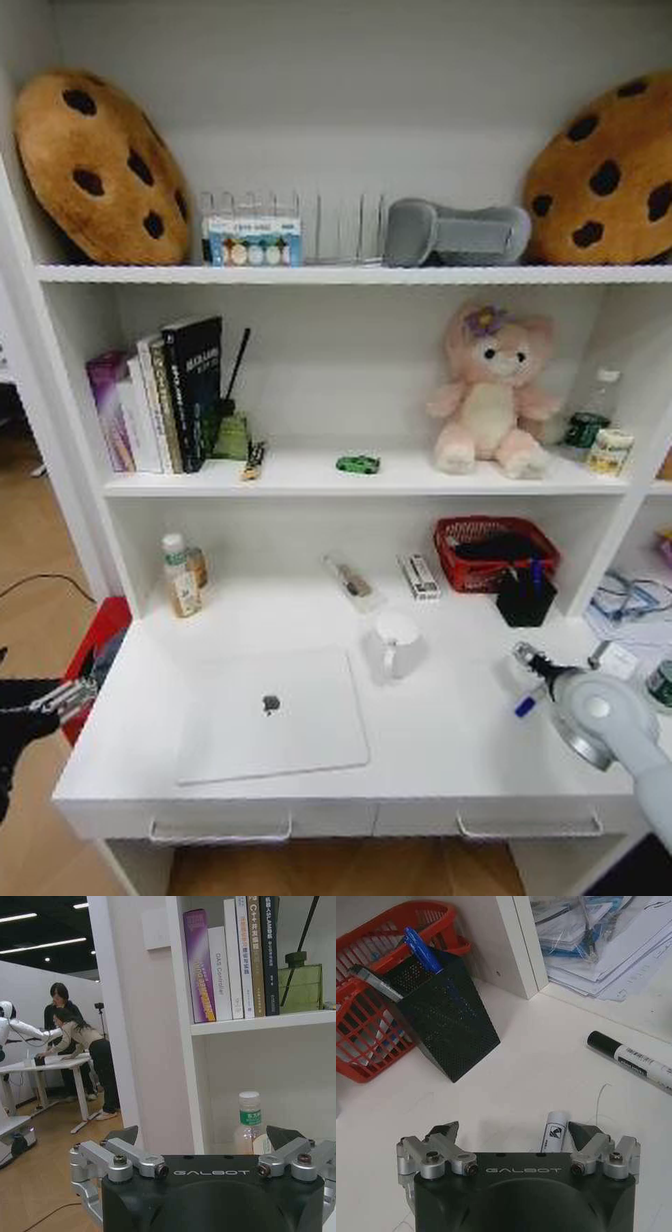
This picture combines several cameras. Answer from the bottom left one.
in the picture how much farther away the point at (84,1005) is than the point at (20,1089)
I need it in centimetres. 150 cm
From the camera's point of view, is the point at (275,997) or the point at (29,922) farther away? The point at (29,922)
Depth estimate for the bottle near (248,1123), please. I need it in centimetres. 51 cm
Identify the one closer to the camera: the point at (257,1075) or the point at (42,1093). The point at (257,1075)
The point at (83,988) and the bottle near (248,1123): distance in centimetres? 581 cm
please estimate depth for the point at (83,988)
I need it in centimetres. 576 cm
